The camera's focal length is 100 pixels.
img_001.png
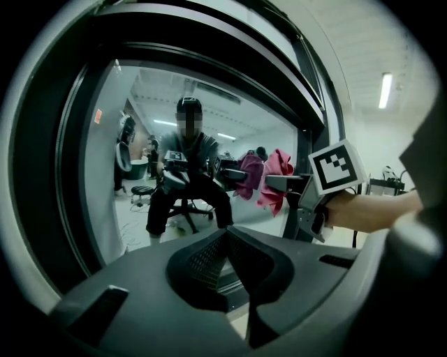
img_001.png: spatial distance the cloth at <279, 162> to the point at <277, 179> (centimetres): 4.4
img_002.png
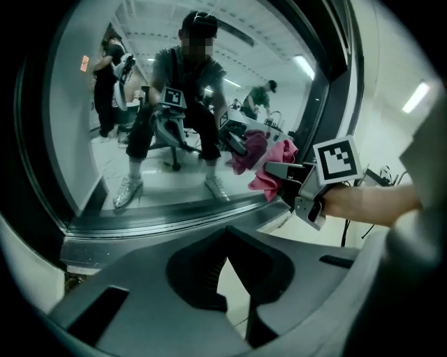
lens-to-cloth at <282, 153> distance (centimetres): 22.1
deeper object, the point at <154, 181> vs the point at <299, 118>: point at <154, 181>
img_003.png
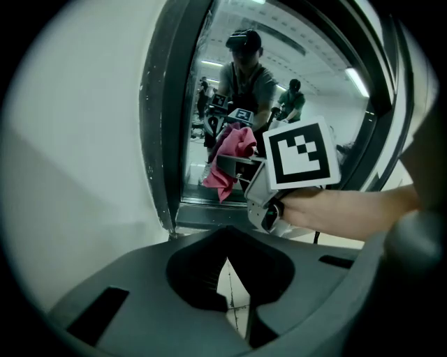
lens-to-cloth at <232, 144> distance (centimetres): 18.7
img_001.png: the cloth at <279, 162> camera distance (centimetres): 23.3
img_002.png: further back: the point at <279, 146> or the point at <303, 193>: point at <279, 146>
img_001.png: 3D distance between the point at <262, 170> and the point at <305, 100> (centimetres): 30.3
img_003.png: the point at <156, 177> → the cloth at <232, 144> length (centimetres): 14.9
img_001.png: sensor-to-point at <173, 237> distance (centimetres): 75.8
